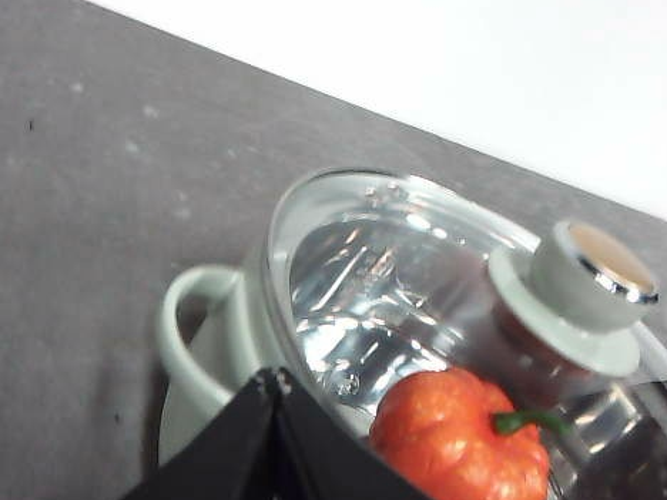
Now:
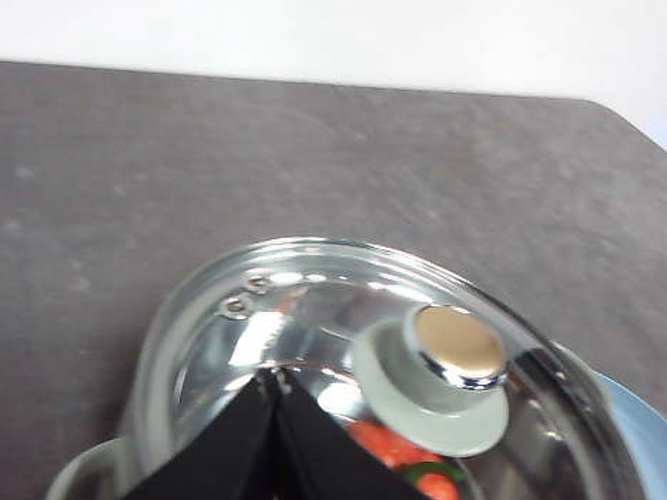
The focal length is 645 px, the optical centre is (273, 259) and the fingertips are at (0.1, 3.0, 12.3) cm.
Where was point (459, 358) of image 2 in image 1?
[612, 268]
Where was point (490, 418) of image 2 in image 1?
[622, 348]
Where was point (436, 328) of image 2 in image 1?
[589, 240]
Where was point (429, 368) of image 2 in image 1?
[583, 266]
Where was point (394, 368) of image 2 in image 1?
[535, 279]
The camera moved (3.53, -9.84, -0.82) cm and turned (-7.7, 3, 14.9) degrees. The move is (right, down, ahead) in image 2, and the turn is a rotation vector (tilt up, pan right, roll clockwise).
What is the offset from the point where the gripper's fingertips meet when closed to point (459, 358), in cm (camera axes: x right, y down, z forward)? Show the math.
Same point in image 1: (612, 268)
Lens distortion: small
With the camera's turn undone = (612, 268) rotated by (7.7, -3, -14.9) degrees = (555, 100)
Parallax in y = 100 − 358 = -258 px
Pixels from centre = 100 − 259 = -159 px
Depth = (focal length × move down − pixels from centre × move ahead) ÷ parallax = (645 × (-9.84) − (-159) × (-0.82)) ÷ (-258) = (-6346.8 − 130.38) ÷ (-258) = -6477.18 ÷ (-258) = 25.1 cm
Right of the camera = (x − centre x) × depth ÷ focal length = (459 − 273) × 25.1 ÷ 645 = 7.2 cm
Down from the camera = (y − centre y) × depth ÷ focal length = (358 − 259) × 25.1 ÷ 645 = 3.9 cm
From the fingertips = (right, down, depth) − fingertips = (7.2, 3.9, 25.1) − (0.1, 3.0, 12.3) = (7.1, 0.9, 12.8) cm
Between the fingers? no
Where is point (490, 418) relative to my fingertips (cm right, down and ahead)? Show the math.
Same point in image 1: (622, 348)
Lens distortion: small
With the camera's turn undone = (622, 348) rotated by (7.7, -3, -14.9) degrees = (579, 175)
Parallax in y = 175 − 418 = -243 px
Pixels from centre = 175 − 259 = -84 px
Depth = (focal length × move down − pixels from centre × move ahead) ÷ parallax = (645 × (-9.84) − (-84) × (-0.82)) ÷ (-243) = (-6346.8 − 68.88) ÷ (-243) = -6415.68 ÷ (-243) = 26.4 cm
Right of the camera = (x − centre x) × depth ÷ focal length = (490 − 273) × 26.4 ÷ 645 = 8.9 cm
Down from the camera = (y − centre y) × depth ÷ focal length = (418 − 259) × 26.4 ÷ 645 = 6.5 cm
From the fingertips = (right, down, depth) − fingertips = (8.9, 6.5, 26.4) − (0.1, 3.0, 12.3) = (8.8, 3.5, 14.1) cm
Between the fingers? no
